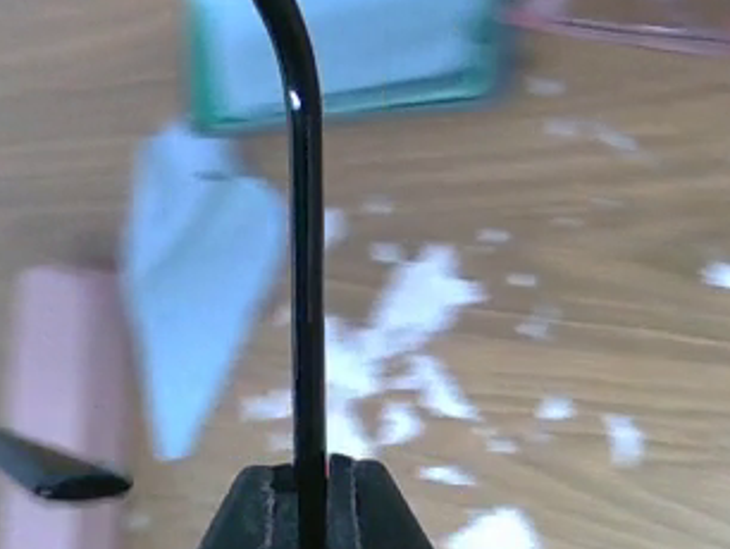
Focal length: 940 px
Lengthwise, the light blue cloth located at [206, 237] comes in at around 0.149 m.
